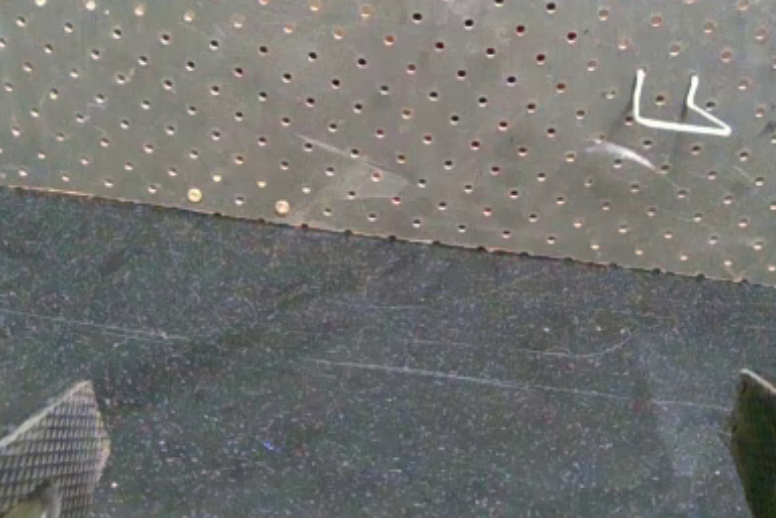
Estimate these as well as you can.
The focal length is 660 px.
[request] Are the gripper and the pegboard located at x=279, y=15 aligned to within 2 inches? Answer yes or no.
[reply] No.
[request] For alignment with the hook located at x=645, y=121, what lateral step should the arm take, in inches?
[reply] Right by 4.4 inches.
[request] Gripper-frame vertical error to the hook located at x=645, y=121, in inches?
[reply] Down by 2.1 inches.
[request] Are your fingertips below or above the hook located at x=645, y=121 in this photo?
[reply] Below.
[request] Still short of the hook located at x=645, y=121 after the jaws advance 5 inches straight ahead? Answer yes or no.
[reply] Yes.
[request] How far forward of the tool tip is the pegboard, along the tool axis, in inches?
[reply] 10.2 inches.
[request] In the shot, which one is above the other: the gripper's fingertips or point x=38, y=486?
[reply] The gripper's fingertips.
